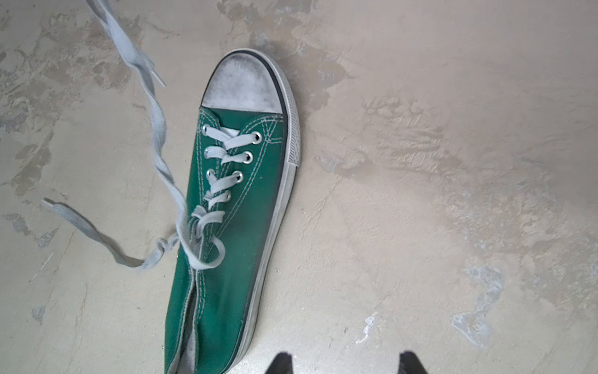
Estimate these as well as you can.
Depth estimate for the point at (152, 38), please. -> approximately 36.2 cm
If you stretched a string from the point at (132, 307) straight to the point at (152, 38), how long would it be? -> approximately 25.8 cm
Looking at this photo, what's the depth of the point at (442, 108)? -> approximately 25.5 cm
